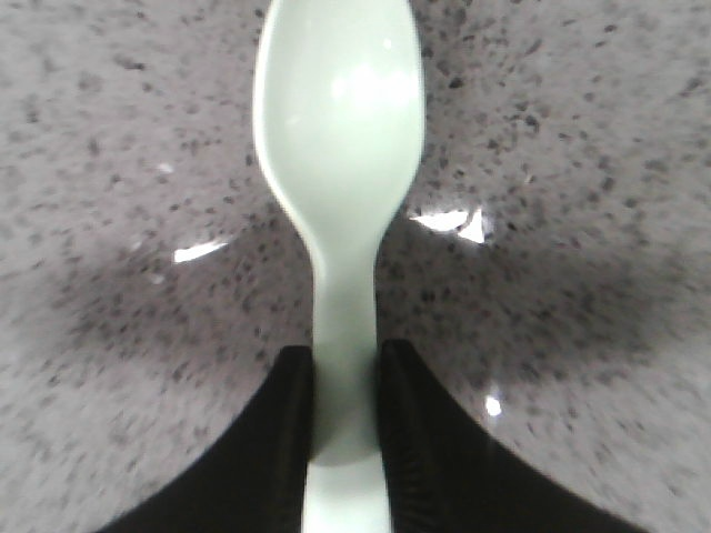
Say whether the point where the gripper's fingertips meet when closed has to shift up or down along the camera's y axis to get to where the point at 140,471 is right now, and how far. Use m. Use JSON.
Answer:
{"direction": "down", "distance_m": 0.026}

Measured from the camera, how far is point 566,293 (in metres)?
0.124

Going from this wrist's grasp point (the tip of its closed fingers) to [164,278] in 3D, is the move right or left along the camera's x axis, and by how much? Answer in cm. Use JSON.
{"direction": "left", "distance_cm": 4.1}

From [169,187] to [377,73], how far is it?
2.00 inches

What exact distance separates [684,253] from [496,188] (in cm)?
4.4

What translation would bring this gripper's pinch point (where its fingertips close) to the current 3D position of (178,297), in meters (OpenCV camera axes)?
(-0.038, -0.019, 0.006)

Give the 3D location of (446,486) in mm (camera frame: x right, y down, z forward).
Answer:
(12, 29, 68)

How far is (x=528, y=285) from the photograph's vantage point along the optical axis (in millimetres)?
123

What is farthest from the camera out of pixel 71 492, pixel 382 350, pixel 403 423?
pixel 71 492

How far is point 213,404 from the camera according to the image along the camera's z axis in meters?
0.133

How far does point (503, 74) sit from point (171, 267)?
0.271 feet

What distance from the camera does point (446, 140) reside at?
0.116m

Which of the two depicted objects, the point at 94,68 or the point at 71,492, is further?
the point at 71,492

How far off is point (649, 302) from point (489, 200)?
0.043 meters

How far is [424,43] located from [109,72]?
0.065m

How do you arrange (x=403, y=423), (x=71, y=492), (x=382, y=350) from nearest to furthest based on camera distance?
(x=403, y=423), (x=382, y=350), (x=71, y=492)

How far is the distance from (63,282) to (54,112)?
0.125ft

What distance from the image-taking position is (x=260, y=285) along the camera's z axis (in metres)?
0.125

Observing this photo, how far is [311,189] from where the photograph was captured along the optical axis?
11.5 centimetres

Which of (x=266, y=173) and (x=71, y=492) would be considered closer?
(x=266, y=173)

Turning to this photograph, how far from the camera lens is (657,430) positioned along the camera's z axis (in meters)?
0.131

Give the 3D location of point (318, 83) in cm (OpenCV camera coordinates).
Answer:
(-0.5, -3.2, 10.8)

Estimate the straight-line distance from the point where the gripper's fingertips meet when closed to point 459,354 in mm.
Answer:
28

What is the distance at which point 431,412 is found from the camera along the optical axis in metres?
0.088

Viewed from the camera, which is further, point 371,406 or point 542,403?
point 542,403

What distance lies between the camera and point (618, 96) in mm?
113

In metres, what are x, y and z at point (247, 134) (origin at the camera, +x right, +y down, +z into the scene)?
(-0.020, -0.024, 0.116)
